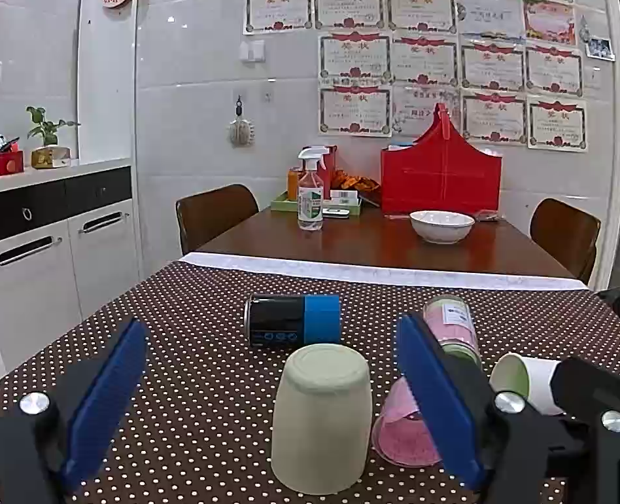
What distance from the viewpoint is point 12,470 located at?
0.049 m

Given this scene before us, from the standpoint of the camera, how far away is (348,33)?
1.381m

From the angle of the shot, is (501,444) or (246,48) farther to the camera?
(246,48)

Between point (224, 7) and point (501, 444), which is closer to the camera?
point (501, 444)

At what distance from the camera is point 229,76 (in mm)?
1511

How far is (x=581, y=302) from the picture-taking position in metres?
0.595

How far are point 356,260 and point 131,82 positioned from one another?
139.0 centimetres

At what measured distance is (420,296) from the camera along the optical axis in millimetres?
657

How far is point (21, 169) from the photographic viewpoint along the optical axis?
3.712 feet

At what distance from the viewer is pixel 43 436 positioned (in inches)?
2.45

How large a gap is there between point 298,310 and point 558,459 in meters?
0.415

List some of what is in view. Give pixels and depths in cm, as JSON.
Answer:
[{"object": "beige cup", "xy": [320, 419], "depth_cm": 26.0}, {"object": "dotted worktop", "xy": [199, 498], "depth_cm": 26.2}]

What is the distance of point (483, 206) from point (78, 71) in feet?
6.204

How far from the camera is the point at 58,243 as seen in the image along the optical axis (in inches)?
49.49

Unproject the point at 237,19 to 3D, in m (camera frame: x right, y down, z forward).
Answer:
(-0.284, -0.951, 1.434)

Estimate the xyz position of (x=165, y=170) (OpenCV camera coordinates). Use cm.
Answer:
(-64.1, -35.8, 168.0)

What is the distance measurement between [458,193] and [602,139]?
761 millimetres

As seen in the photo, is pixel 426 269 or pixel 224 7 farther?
pixel 224 7
